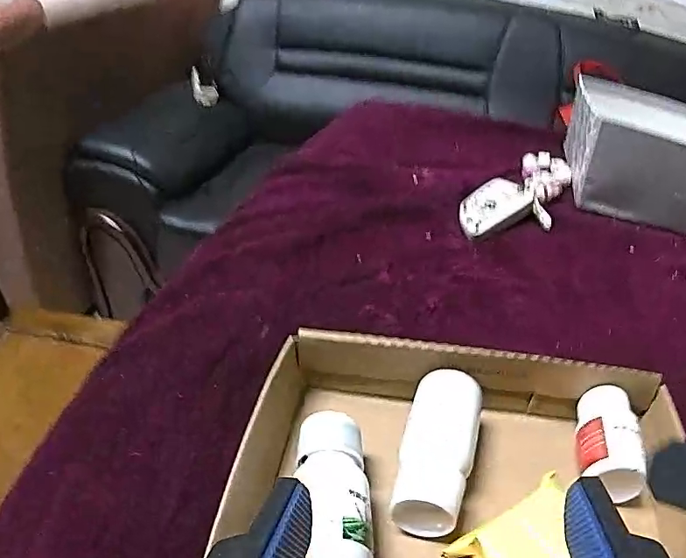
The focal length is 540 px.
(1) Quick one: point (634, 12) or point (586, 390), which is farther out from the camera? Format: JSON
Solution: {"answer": "point (634, 12)"}
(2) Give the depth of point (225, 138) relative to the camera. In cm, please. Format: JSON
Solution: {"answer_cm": 134.3}
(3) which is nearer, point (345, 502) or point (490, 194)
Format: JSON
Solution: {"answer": "point (345, 502)"}
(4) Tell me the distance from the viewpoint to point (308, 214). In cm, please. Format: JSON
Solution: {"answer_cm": 42.1}
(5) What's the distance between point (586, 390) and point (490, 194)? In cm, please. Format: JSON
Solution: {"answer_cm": 23.5}
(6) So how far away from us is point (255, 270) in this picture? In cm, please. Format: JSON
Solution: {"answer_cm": 36.2}
